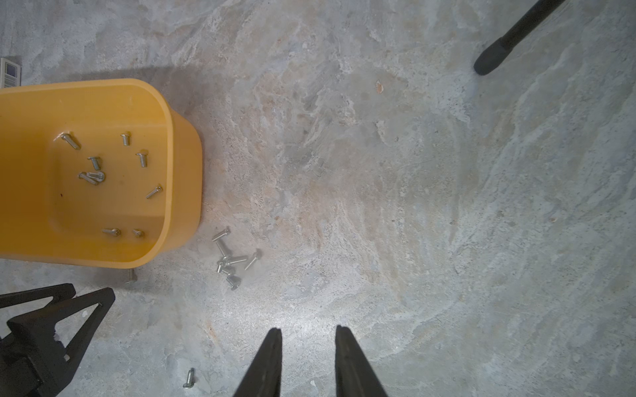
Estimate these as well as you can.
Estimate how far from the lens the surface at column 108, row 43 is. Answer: 11.5 inches.
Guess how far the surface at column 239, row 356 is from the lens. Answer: 10.2 inches.
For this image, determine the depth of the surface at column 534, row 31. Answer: 8.4 inches.
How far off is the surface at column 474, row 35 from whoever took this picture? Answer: 8.7 inches.
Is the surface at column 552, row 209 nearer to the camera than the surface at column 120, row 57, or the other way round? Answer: The surface at column 552, row 209.
